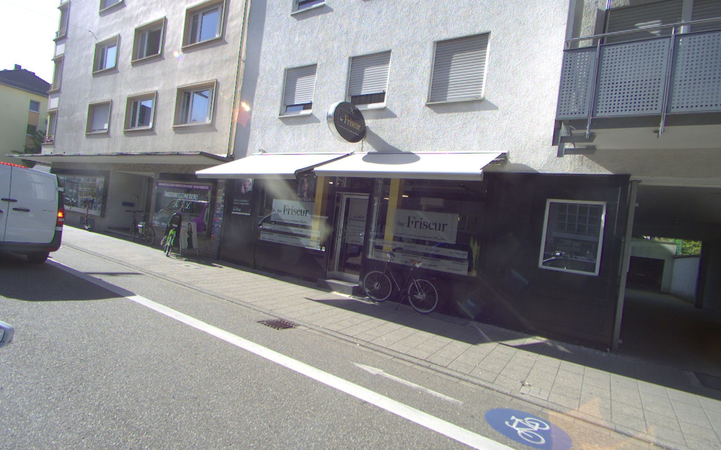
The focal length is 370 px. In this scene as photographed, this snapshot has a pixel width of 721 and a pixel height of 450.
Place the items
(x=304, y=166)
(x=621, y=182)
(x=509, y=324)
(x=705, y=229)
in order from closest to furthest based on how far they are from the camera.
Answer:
(x=621, y=182) < (x=509, y=324) < (x=304, y=166) < (x=705, y=229)

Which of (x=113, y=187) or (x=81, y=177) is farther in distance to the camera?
(x=81, y=177)

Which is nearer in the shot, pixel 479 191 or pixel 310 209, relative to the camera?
pixel 479 191

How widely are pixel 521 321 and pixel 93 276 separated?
8.28 m

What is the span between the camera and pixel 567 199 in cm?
639

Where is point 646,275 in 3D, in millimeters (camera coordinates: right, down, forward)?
(19469, 2687, 25345)

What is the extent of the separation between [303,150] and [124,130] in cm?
1014

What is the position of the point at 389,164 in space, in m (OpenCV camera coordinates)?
(0.53, -1.33, 7.25)

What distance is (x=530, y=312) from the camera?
660 cm

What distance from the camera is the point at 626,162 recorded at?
6004mm

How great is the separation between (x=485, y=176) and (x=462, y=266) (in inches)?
80.3

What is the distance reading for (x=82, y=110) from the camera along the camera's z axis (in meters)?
17.8

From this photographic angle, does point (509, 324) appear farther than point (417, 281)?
No

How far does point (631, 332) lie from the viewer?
8.14 metres

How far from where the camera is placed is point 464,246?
39.1 feet

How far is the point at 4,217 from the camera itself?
22.0ft

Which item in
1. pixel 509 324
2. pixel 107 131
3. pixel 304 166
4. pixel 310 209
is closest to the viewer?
pixel 509 324

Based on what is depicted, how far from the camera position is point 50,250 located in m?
7.29

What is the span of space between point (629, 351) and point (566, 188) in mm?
2843

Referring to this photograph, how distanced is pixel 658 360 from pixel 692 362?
0.71 meters

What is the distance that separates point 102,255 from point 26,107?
48.2 meters

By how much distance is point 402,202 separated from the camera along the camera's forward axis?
843cm

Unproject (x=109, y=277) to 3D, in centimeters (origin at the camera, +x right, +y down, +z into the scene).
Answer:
(-514, 83, 755)
